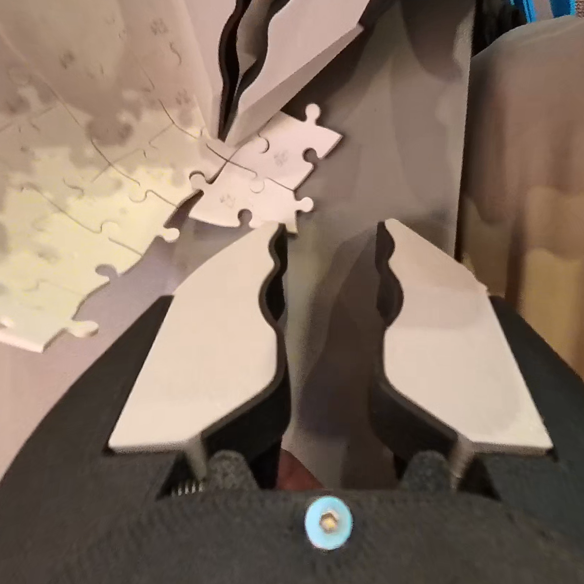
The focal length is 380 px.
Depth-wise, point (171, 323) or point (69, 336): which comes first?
point (171, 323)

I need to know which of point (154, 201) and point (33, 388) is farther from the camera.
point (33, 388)

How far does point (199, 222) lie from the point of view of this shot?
15.2 centimeters

